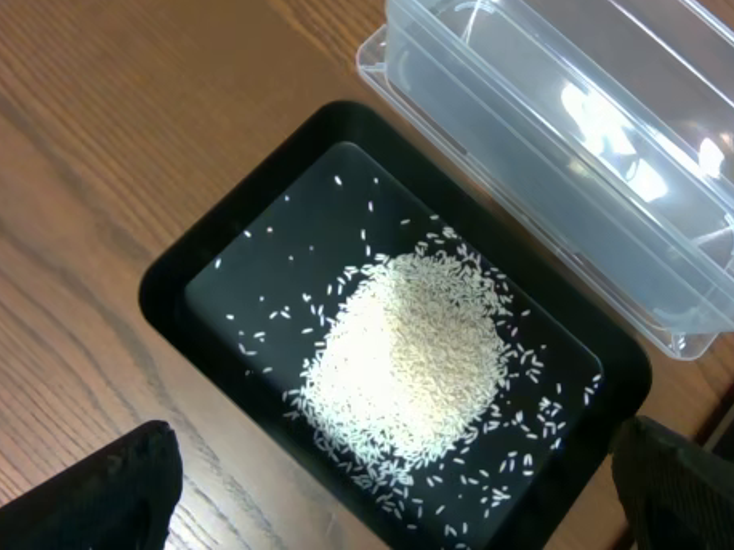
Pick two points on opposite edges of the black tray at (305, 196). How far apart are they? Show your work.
Actual size ≈ 28.4 cm
Edges: (232, 191), (574, 499)
Size in pixels = √((574 − 232)² + (499 − 191)²) = 460 px
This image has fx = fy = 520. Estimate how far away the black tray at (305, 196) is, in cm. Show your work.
Distance = focal length × actual size / size in pixels = 520 × 28.4 / 460 = 32.1 cm
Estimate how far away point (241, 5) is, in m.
0.390
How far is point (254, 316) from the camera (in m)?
0.334
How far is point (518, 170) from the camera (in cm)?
34.3
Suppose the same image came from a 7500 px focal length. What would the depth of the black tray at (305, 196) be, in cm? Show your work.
Distance = focal length × actual size / size in pixels = 7500 × 28.4 / 460 = 463.0 cm
